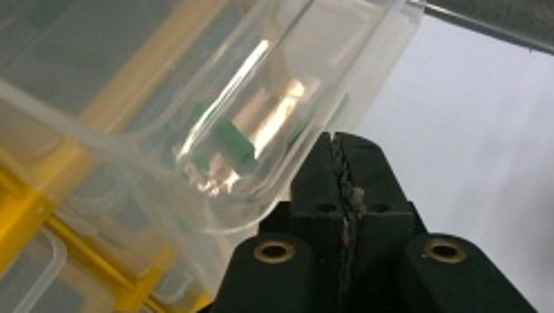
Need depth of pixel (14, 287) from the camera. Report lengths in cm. Roughly 14.9 cm from the viewpoint.
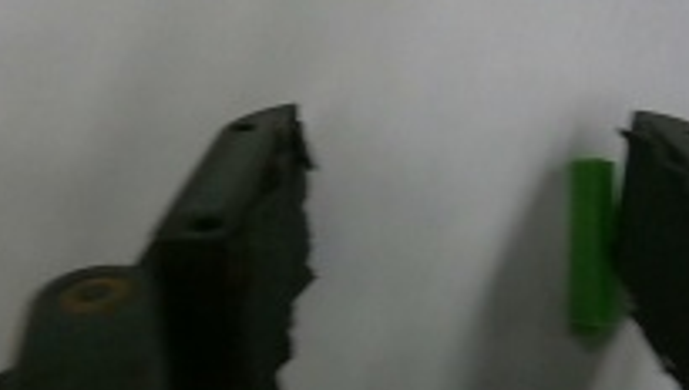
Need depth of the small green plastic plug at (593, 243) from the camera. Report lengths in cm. Roughly 10.9 cm from the viewpoint.
